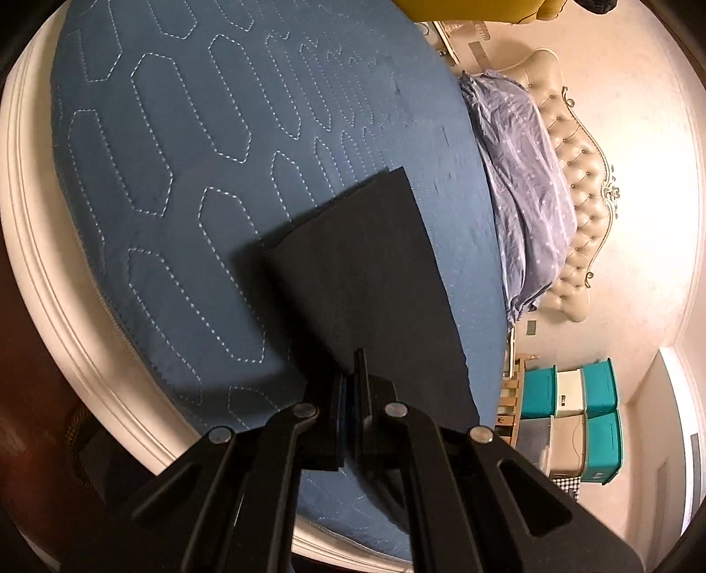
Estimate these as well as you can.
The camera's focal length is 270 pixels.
how far away is the tufted headboard seen at x=574, y=185 from the lilac duvet seen at x=516, y=185
Tell me briefly.
Just about 76.3 centimeters.
How far is pixel x=416, y=226 from where the picture was taken? Tell me briefly.
The depth is 22.0 centimeters.
Quick one: depth of the tufted headboard seen at x=574, y=185? Tell me briefly.
About 131.6 centimeters from the camera.
